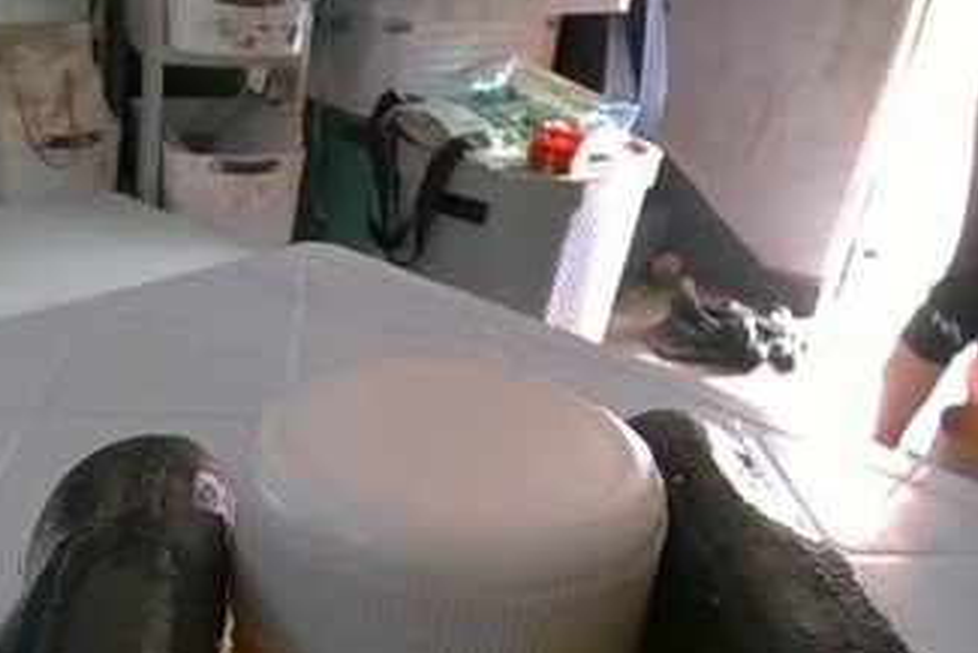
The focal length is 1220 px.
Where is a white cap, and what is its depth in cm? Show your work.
Location: (446, 519)
Endpoints: (234, 533), (645, 612)
Span in the image = √((645 - 234)² + (612 - 533)²) = 419 px
Physical span ≈ 2.6 cm
Distance from the camera = focal length × physical span / span in the image = 1220 × 2.6 / 419 = 7.6 cm
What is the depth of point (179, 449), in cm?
8.9
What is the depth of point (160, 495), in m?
0.081
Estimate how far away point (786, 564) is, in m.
0.075
